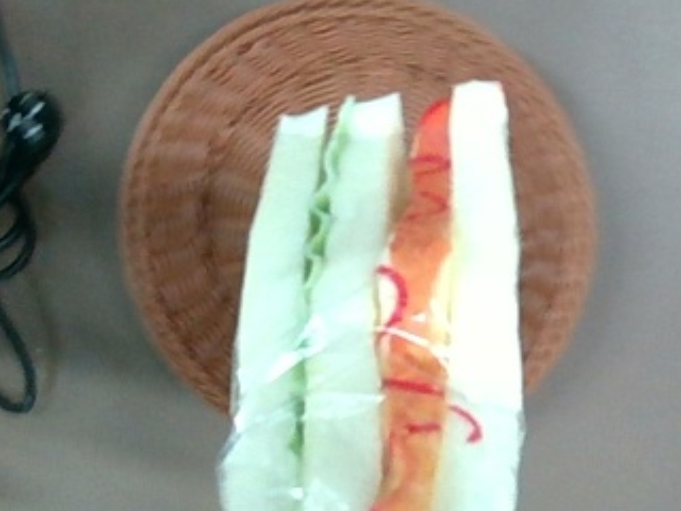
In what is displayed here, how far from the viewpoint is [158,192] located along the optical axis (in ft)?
1.814

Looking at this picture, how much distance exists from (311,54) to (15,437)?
14.43 inches

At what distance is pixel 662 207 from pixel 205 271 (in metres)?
0.312

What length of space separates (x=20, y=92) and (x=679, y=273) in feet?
1.509

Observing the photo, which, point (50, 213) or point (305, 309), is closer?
point (305, 309)

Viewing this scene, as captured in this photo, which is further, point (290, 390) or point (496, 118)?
point (496, 118)

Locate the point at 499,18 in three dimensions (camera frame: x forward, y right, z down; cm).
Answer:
(52.4, 10.3, -15.4)

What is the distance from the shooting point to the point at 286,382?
0.128 meters

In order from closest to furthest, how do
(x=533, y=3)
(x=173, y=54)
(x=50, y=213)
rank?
(x=533, y=3) → (x=173, y=54) → (x=50, y=213)

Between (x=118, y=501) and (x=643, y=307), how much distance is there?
41.5 centimetres

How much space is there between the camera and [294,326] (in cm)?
13.4

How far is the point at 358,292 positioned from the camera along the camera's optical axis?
0.134 metres

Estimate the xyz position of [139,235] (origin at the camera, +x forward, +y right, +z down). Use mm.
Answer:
(549, -124, -13)

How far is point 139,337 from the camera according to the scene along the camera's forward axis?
2.052 ft

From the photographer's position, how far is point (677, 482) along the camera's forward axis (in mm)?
559

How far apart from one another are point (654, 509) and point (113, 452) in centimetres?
39.9

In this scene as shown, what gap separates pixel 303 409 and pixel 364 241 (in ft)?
0.102

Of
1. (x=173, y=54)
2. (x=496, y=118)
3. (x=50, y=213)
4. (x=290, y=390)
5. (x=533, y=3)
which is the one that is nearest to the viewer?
(x=290, y=390)

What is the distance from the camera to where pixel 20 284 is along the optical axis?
636 millimetres

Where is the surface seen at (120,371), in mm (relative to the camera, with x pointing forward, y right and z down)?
(634, -156, 84)

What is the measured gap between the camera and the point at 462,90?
179mm

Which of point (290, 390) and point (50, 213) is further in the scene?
point (50, 213)

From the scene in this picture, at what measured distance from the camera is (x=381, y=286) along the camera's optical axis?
13.4cm
